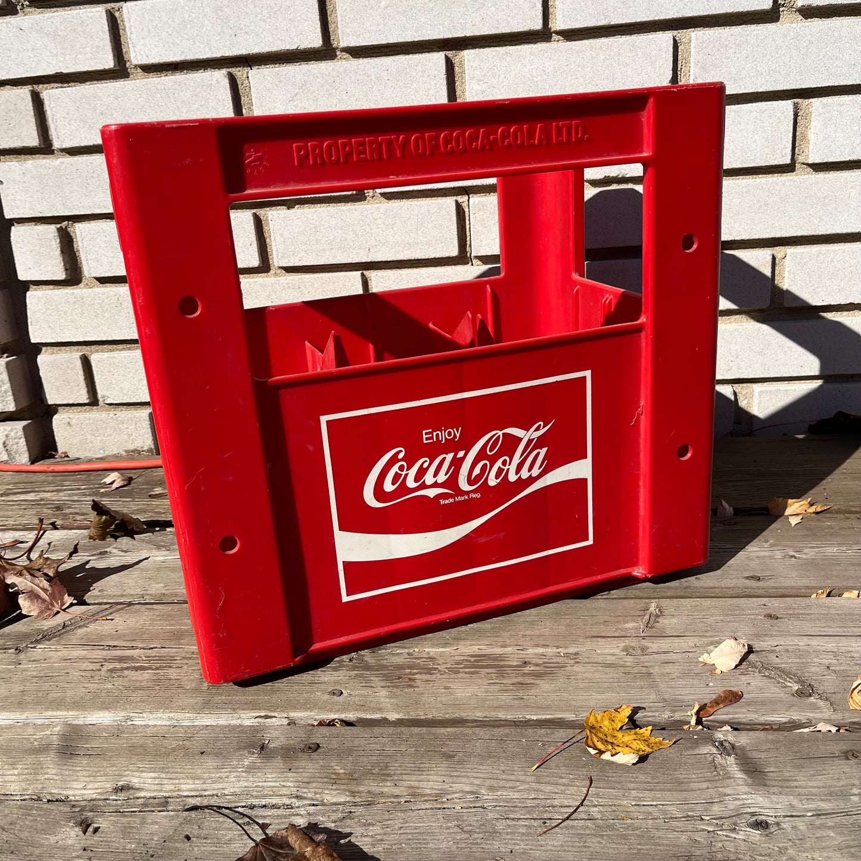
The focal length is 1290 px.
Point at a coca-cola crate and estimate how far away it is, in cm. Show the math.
Location: (425, 377)
Edge pixels: (167, 476), (718, 252)
Apparent size = sqrt((718 - 167)^2 + (476 - 252)^2) = 595 px
Actual size: about 41.2 cm
Distance = focal length * actual size / apparent size = 1290 * 41.2 / 595 = 89.3 cm
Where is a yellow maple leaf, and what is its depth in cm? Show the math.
Location: (618, 737)
Edge pixels: (584, 726), (668, 746)
Apparent size = sqrt((668 - 584)^2 + (746 - 726)^2) = 86 px
Actual size: about 5.5 cm
Distance = focal length * actual size / apparent size = 1290 * 5.5 / 86 = 82.5 cm
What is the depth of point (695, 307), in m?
0.93
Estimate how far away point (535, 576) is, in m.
0.96
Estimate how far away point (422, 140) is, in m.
0.83
